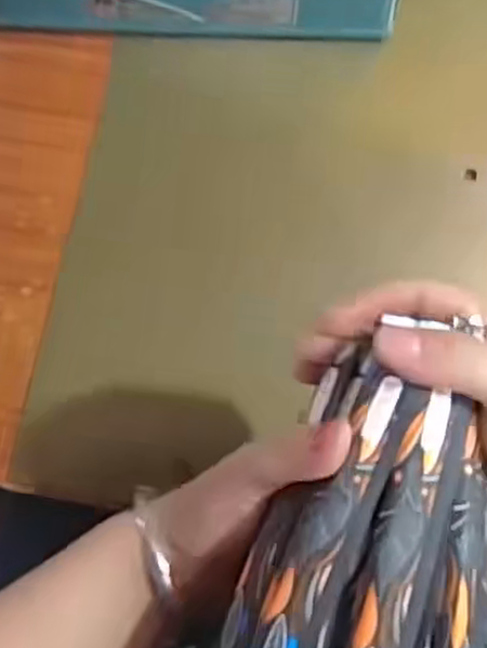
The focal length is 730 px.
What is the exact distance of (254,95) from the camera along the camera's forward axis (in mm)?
629

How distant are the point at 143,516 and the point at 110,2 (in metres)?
0.343

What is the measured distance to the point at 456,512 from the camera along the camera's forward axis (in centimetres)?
27.7

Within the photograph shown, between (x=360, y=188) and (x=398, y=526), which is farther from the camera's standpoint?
(x=360, y=188)

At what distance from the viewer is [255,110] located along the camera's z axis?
2.082 ft

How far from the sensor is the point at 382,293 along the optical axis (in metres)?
0.302

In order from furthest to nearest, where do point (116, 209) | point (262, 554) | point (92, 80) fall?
point (116, 209), point (92, 80), point (262, 554)

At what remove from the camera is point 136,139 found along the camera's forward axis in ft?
1.979

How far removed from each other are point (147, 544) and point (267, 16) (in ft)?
1.169

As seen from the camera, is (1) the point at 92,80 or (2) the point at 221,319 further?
(2) the point at 221,319

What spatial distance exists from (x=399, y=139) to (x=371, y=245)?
99mm

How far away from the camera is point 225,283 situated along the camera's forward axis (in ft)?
2.188

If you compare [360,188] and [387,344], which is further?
[360,188]

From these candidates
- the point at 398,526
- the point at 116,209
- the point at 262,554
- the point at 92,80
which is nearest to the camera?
the point at 398,526

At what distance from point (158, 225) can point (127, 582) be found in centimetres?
36.5

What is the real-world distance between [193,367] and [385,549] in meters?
0.412

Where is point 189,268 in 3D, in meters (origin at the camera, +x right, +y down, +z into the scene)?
(-0.048, -0.050, 0.653)

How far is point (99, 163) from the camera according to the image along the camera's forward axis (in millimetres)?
592

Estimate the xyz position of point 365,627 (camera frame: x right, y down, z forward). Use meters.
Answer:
(0.041, 0.102, 0.262)

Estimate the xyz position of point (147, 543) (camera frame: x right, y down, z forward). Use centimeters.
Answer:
(-4.2, 9.4, 33.0)

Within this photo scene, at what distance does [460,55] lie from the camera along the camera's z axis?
60.9cm

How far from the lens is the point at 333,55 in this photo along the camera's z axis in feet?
2.057

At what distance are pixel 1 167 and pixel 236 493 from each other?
31.2 cm
